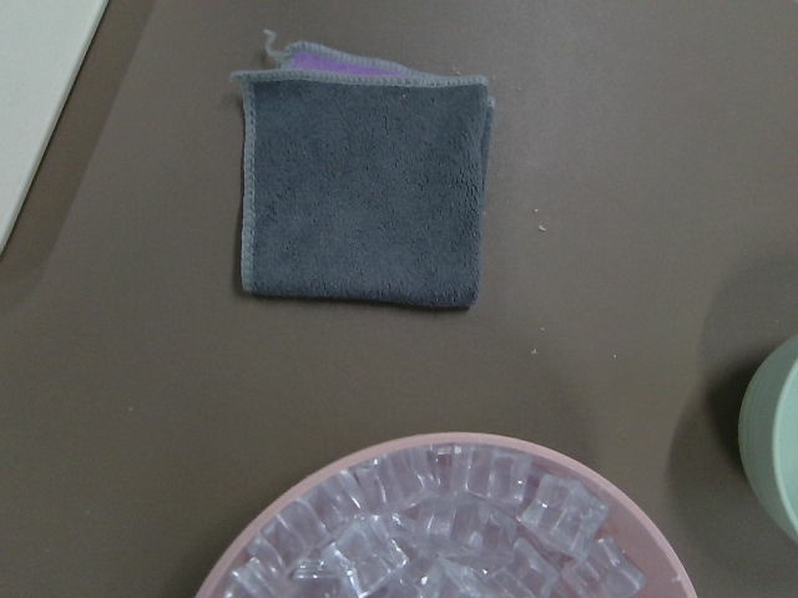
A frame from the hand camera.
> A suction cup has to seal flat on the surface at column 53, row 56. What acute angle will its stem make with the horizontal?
~89°.
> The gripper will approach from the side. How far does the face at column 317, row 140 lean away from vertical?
~90°.
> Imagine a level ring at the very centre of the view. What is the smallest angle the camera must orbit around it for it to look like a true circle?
~8°.
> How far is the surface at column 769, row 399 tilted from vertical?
~15°.
